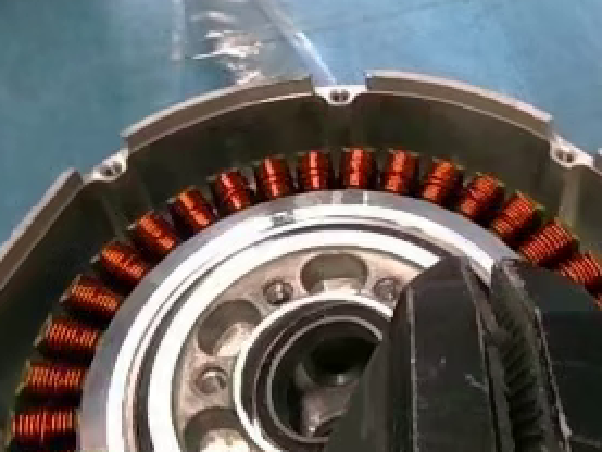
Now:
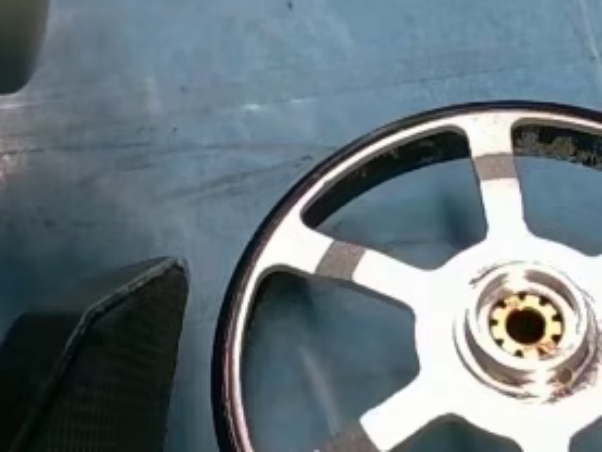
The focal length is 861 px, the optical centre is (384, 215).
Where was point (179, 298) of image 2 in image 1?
on the gripper
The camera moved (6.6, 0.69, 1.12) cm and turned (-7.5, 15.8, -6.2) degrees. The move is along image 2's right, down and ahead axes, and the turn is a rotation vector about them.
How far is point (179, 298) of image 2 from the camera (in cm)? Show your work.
In image 1: it moves with the camera, so can't triangulate
Depth ≈ 10.5 cm
